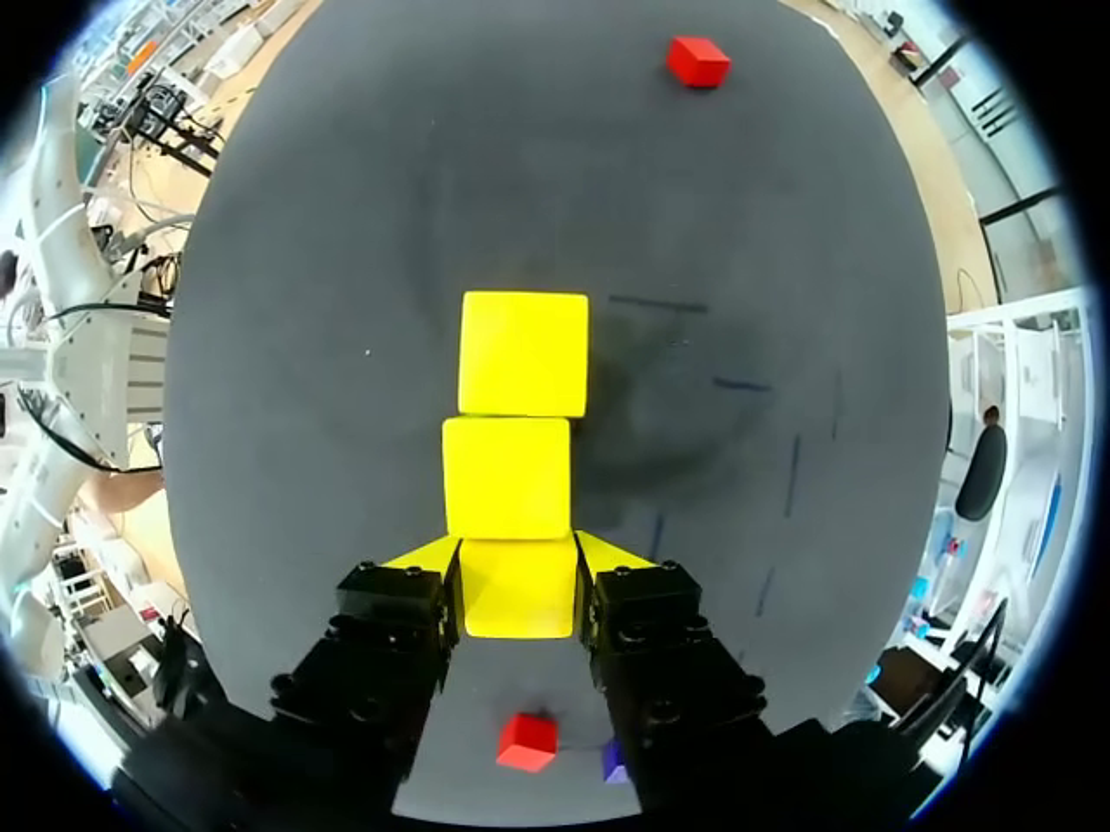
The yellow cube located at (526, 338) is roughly 3.1 cm across.
